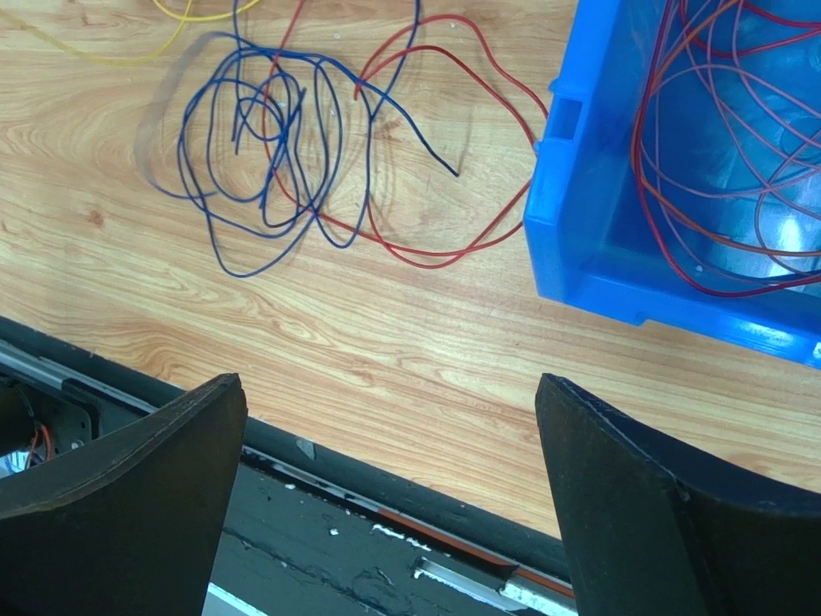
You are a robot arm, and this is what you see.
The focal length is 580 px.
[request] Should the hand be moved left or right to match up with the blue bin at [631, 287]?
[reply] right
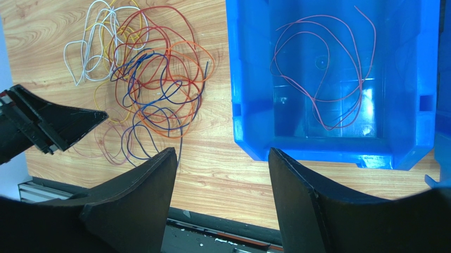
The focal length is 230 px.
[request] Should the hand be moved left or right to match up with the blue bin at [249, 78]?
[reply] right
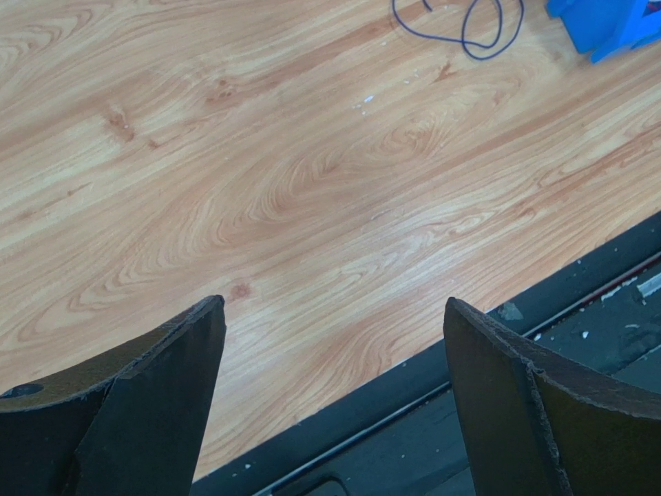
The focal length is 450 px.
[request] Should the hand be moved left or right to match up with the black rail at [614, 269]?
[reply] right
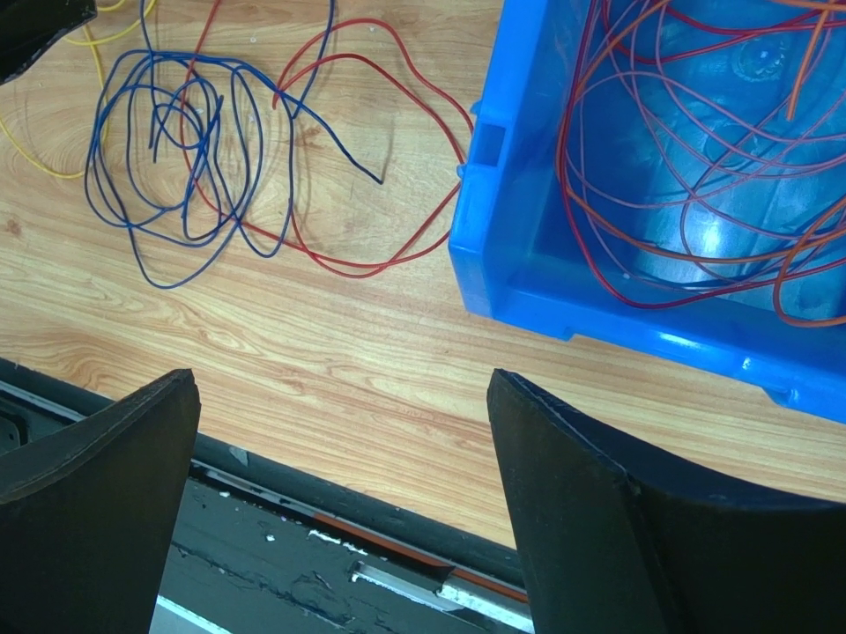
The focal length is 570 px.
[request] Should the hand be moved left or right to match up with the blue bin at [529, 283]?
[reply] right
